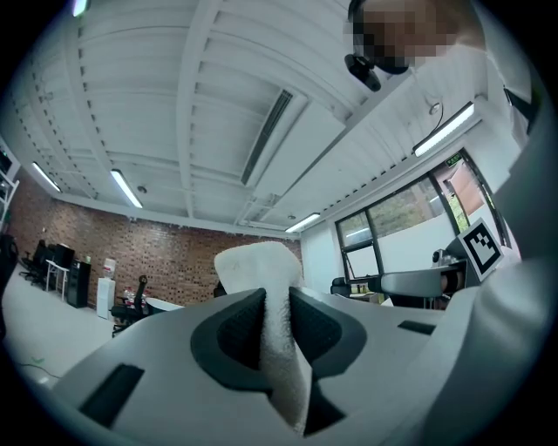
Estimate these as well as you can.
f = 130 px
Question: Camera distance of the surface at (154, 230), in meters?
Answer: 2.61 meters

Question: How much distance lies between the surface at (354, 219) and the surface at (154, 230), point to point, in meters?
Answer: 5.26 meters

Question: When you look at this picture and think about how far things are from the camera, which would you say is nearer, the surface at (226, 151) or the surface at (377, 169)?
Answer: the surface at (226, 151)

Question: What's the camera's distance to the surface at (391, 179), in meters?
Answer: 2.14 meters

